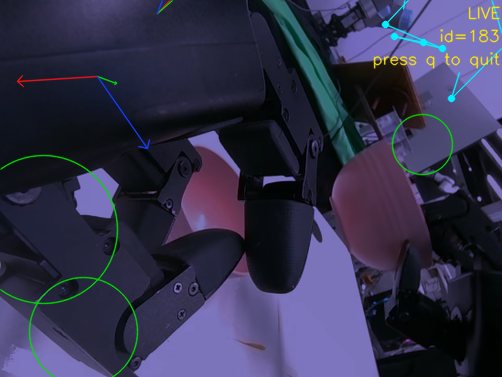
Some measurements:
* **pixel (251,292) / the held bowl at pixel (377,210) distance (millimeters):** 179
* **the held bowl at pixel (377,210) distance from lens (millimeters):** 284
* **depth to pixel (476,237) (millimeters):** 247
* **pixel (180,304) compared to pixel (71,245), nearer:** pixel (71,245)
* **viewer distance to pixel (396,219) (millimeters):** 272
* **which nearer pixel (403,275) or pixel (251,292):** pixel (403,275)
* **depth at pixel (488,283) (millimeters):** 235
